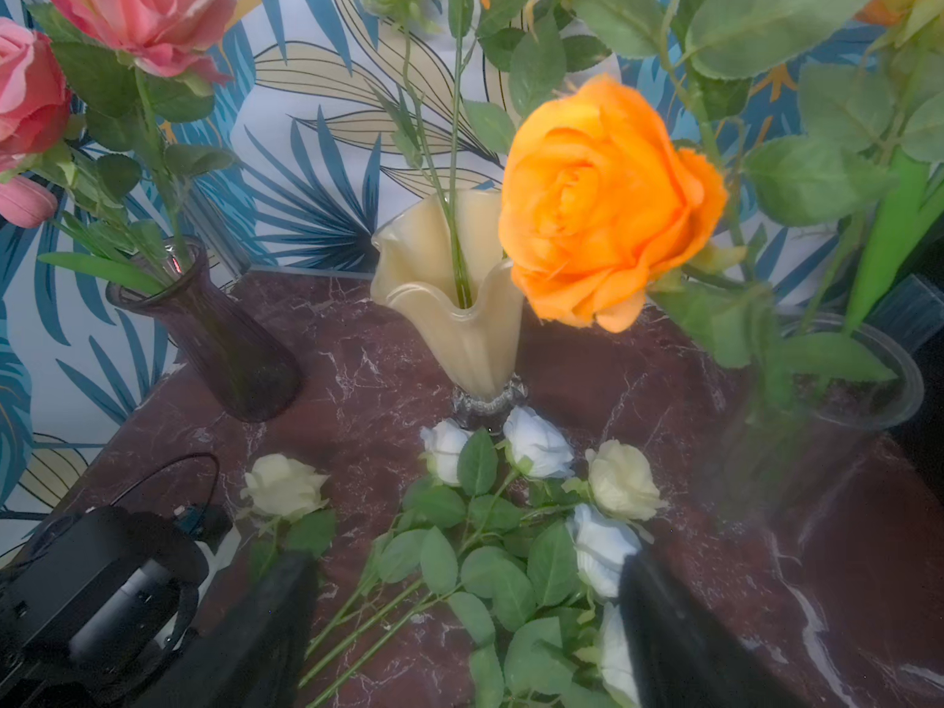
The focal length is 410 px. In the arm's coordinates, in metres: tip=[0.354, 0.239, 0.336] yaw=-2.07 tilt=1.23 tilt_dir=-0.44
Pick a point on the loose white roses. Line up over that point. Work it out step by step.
Loose white roses: at (539, 440)
Going straight down, the gripper lands at: (535, 703)
Gap right in the image ≈ 0.027 m
Gap up in the image ≈ 0.174 m
Image right, in the arm's axes = (cos(yaw), sin(yaw)) = (cos(-2.07), sin(-2.07)) = (-0.479, -0.878)
Image up, in the arm's axes = (-sin(yaw), cos(yaw)) = (0.878, -0.479)
Move = gap right · image right + gap up · image up = 0.027 · (-0.479, -0.878) + 0.174 · (0.878, -0.479) = (0.140, -0.107) m
Goal = tip + move = (0.354, 0.239) + (0.140, -0.107) = (0.494, 0.132) m
Length of the move = √(0.140² + (-0.107)²) = 0.176 m
Lined up already (within 0.02 m)? 0.176 ≥ 0.02, so no
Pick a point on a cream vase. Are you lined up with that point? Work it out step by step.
Cream vase: at (446, 317)
Going straight down, the gripper lands at: (535, 703)
Gap right in the image ≈ -0.035 m
Gap up in the image ≈ 0.195 m
Image right, in the arm's axes = (cos(yaw), sin(yaw)) = (cos(-2.07), sin(-2.07)) = (-0.479, -0.878)
Image up, in the arm's axes = (-sin(yaw), cos(yaw)) = (0.878, -0.479)
Move = gap right · image right + gap up · image up = -0.035 · (-0.479, -0.878) + 0.195 · (0.878, -0.479) = (0.188, -0.063) m
Goal = tip + move = (0.354, 0.239) + (0.188, -0.063) = (0.542, 0.176) m
Length of the move = √(0.188² + (-0.063)²) = 0.198 m
Lined up (within 0.02 m)? 0.198 ≥ 0.02, so no
